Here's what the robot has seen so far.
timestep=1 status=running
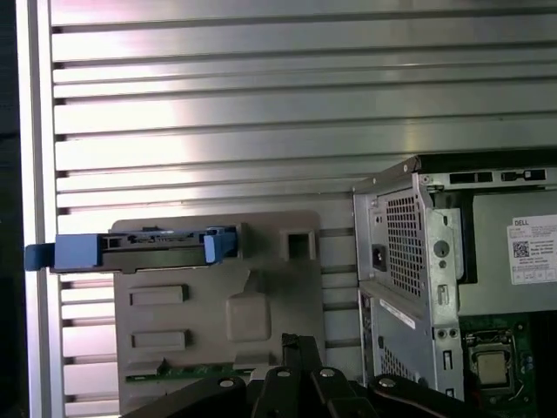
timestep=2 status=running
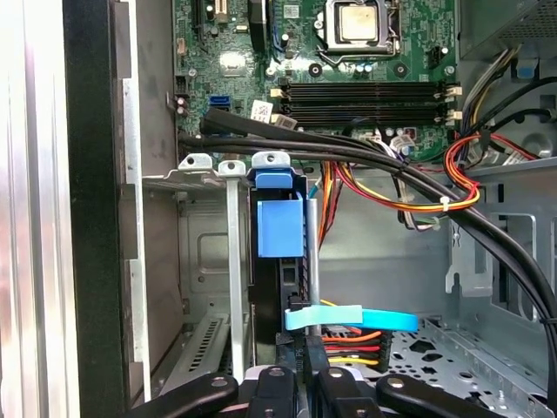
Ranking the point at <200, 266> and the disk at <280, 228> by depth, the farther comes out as the point at <200, 266>.
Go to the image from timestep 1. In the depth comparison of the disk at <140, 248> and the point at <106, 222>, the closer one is the disk at <140, 248>.
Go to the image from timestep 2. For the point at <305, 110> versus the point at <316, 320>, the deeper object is the point at <305, 110>.
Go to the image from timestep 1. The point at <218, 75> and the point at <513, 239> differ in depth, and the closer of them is the point at <513, 239>.
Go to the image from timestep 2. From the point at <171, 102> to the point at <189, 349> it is 0.190 metres.
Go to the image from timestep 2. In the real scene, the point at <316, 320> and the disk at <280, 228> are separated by 0.044 metres, point to point.
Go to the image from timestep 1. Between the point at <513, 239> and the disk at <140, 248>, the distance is 0.236 metres.
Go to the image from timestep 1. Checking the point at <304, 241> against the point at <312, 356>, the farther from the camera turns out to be the point at <304, 241>.
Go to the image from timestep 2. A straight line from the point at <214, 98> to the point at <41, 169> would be 0.170 metres long.
